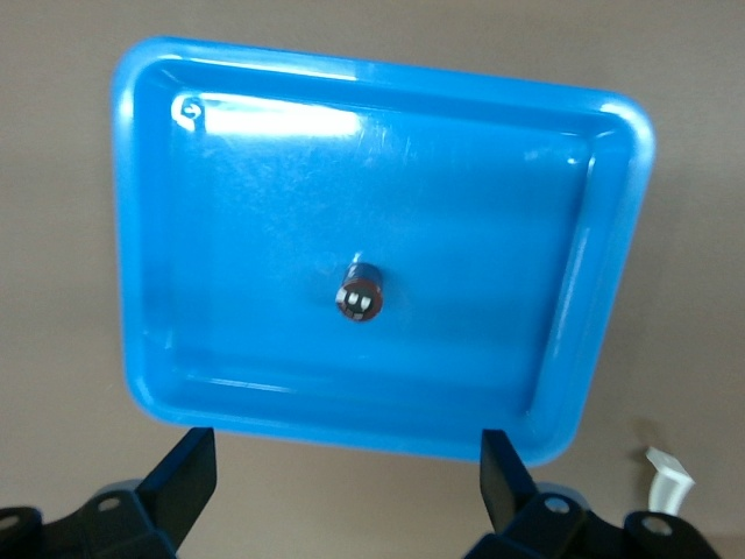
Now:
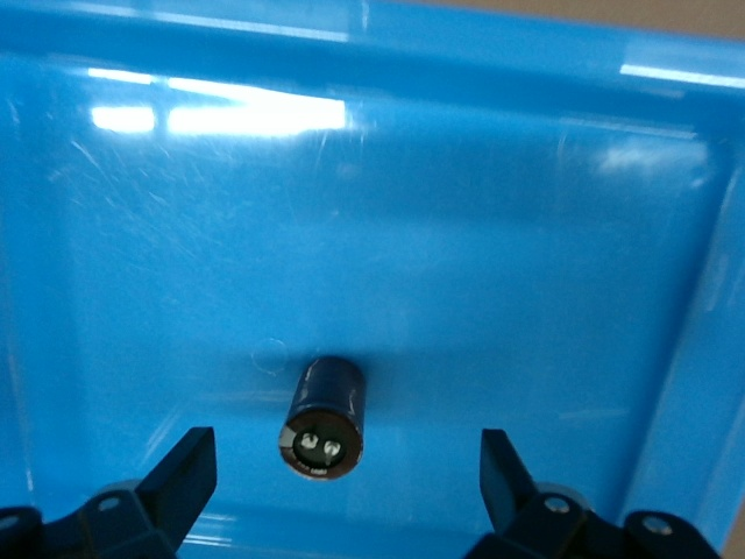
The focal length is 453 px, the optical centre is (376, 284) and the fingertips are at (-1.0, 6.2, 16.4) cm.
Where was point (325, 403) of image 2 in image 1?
[362, 277]
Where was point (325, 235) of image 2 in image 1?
[361, 189]
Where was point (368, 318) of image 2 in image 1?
[385, 239]
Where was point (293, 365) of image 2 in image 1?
[340, 267]
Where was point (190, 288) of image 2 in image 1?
[281, 220]
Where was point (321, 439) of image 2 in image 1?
[360, 296]
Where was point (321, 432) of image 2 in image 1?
[360, 292]
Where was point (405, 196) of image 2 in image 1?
[407, 166]
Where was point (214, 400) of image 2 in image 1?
[292, 291]
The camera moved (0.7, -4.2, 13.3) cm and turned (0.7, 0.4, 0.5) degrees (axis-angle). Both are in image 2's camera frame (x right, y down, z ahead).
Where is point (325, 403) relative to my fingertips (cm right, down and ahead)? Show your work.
In image 1: (362, 277)
Lens distortion: small
With the camera's turn undone = (362, 277) rotated by (-0.7, -0.4, -0.5) degrees = (359, 283)
Disparity in y = 283 - 403 = -120 px
Pixels from centre = 283 - 284 = -1 px
Depth = (focal length * move down - pixels from centre * move ahead) / disparity = (453 * (-4.2) - (-1) * 13.3) / (-120) = (-1902.6 - (-13.3)) / (-120) = -1889.3 / (-120) = 15.7 cm
Right of the camera = (x - centre x) * depth / focal length = (325 - 376) * 15.7 / 453 = -1.8 cm
Down from the camera = (y - centre y) * depth / focal length = (403 - 284) * 15.7 / 453 = 4.1 cm
From the fingertips = (right, down, depth) - fingertips = (-1.8, 4.1, 15.7) - (-1.0, 6.2, 16.4) = (-0.8, -2.1, -0.7) cm
Would closing now pinch that exact spot? no
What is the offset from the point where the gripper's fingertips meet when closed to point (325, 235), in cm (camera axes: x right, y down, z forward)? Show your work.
In image 1: (361, 189)
Lens distortion: small
With the camera's turn undone = (361, 189) rotated by (-0.7, -0.4, -0.5) degrees = (357, 195)
Disparity in y = 195 - 235 = -40 px
Pixels from centre = 195 - 284 = -89 px
Depth = (focal length * move down - pixels from centre * move ahead) / disparity = (453 * (-4.2) - (-89) * 13.3) / (-40) = (-1902.6 - (-1183.7)) / (-40) = -718.9 / (-40) = 18.0 cm
Right of the camera = (x - centre x) * depth / focal length = (325 - 376) * 18.0 / 453 = -2.0 cm
Down from the camera = (y - centre y) * depth / focal length = (235 - 284) * 18.0 / 453 = -1.9 cm
From the fingertips = (right, down, depth) - fingertips = (-2.0, -1.9, 18.0) - (-1.0, 6.2, 16.4) = (-1.0, -8.1, 1.6) cm
Would closing now pinch that exact spot? no
